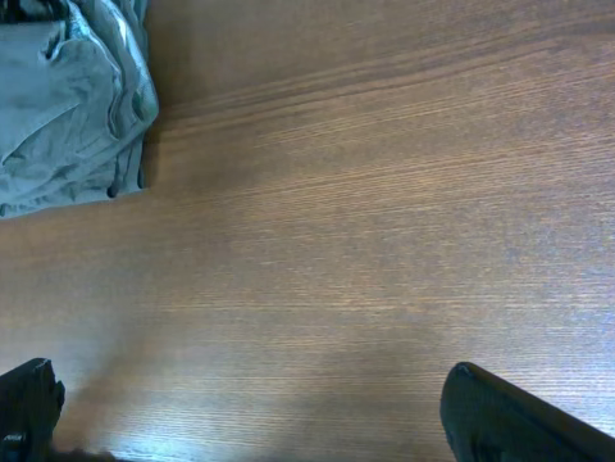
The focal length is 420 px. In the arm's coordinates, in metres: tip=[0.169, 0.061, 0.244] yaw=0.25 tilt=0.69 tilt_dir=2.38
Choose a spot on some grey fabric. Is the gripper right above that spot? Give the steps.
Grey fabric: pixel (67, 108)
Where the gripper would land: (381, 316)
Gap right in the image ≈ -0.308 m
Gap up in the image ≈ 0.207 m
Image right, in the arm's axes = (cos(yaw), sin(yaw)) = (cos(0.25), sin(0.25)) = (0.969, 0.247)
Image up, in the arm's axes = (-sin(yaw), cos(yaw)) = (-0.247, 0.969)
Move = gap right × image right + gap up × image up = -0.308 × (0.969, 0.247) + 0.207 × (-0.247, 0.969) = (-0.350, 0.125) m
Goal = tip + move = (0.169, 0.061) + (-0.350, 0.125) = (-0.181, 0.186) m
Distance to move = √((-0.350)² + 0.125²) = 0.372 m
Lined up (within 0.02 m)? 0.372 ≥ 0.02, so no
